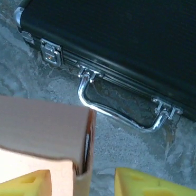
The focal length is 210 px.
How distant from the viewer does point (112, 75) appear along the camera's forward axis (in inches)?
9.05

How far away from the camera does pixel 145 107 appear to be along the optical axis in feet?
0.854

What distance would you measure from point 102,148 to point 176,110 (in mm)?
92

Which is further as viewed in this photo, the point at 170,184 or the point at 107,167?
the point at 107,167

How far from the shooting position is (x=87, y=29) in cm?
21.6

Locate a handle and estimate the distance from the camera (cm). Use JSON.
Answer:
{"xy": [115, 113], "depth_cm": 24.5}

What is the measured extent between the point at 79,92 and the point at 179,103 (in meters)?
0.110

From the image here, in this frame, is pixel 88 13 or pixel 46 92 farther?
pixel 46 92

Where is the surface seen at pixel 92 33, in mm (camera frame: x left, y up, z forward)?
(6, 67, 215)

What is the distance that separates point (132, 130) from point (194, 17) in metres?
0.141

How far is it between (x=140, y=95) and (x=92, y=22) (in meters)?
0.101

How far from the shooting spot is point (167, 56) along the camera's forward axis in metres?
0.212

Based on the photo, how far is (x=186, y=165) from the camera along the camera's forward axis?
9.51 inches

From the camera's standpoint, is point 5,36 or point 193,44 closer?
point 193,44

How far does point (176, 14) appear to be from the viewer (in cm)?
22.8

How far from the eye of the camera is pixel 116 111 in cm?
24.5

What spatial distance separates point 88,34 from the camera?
8.44 inches

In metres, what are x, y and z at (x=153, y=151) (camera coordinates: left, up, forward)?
(-0.064, -0.062, 0.244)
